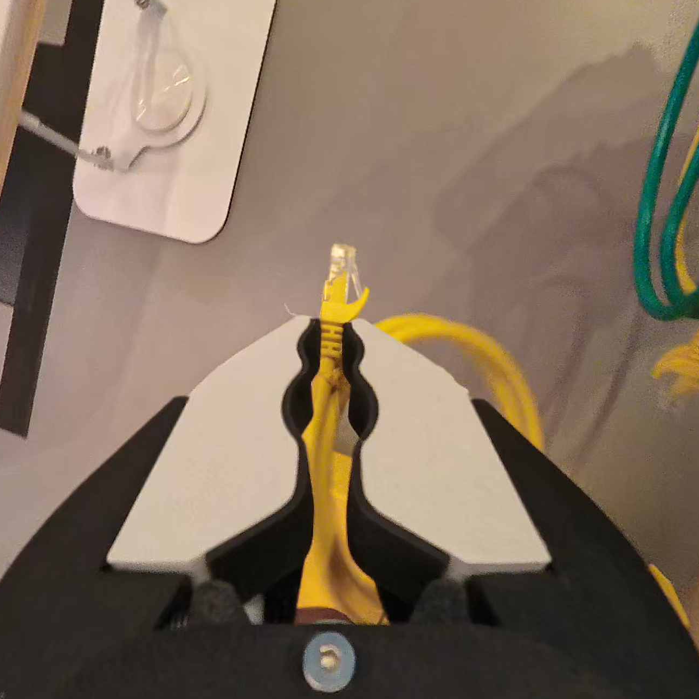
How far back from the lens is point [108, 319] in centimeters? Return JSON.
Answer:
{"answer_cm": 40.8}
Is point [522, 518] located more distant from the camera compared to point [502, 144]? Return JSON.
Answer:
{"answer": false}
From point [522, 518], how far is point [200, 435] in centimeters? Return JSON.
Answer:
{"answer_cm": 5.8}
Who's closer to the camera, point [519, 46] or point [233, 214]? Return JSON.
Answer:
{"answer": "point [519, 46]"}
